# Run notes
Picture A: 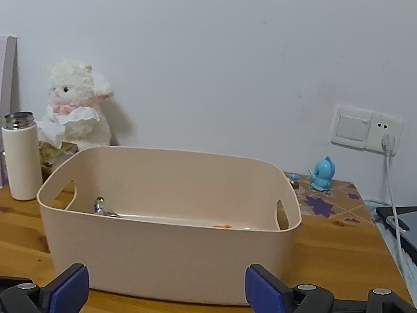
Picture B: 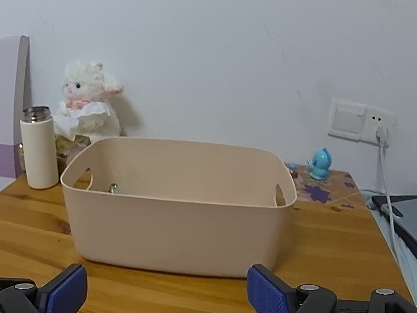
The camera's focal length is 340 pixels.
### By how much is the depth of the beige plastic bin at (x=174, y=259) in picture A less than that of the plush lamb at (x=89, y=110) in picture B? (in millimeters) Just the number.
384

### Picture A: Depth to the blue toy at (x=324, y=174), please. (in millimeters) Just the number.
679

